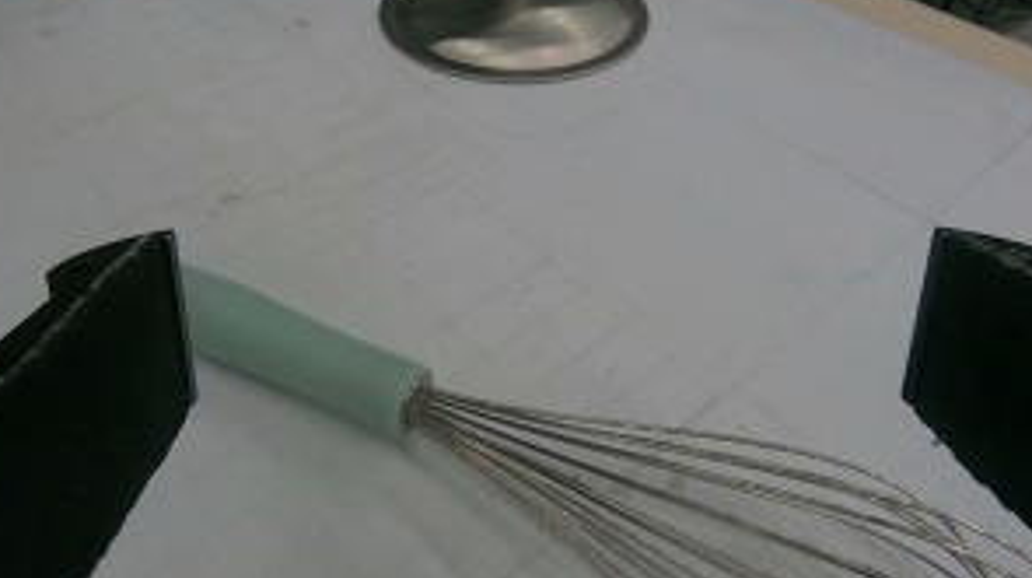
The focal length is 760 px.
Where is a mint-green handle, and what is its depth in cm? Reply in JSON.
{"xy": [257, 338], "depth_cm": 22.7}
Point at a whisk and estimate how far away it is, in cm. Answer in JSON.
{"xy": [767, 548], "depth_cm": 20.4}
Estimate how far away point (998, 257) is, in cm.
7.8
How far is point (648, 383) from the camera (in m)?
0.243
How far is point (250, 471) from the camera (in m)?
0.221
